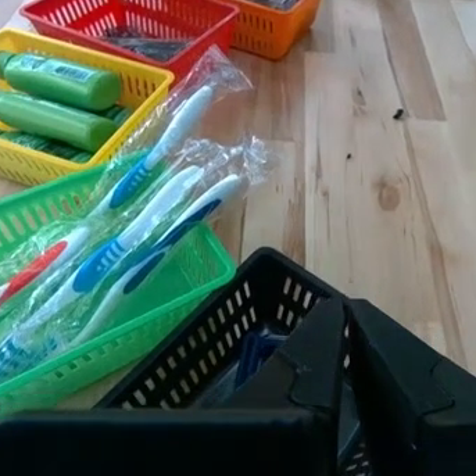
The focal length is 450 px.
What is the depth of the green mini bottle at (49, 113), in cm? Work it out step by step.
True size ≈ 2.5 cm
Edges: (43, 135), (53, 102)
Apparent size = √((53 − 43)² + (135 − 102)²) = 34 px
Depth = focal length × true size / apparent size = 450 × 2.5 / 34 = 33.1 cm
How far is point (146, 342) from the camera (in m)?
0.238
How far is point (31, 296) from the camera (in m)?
0.235
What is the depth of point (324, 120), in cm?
41.5
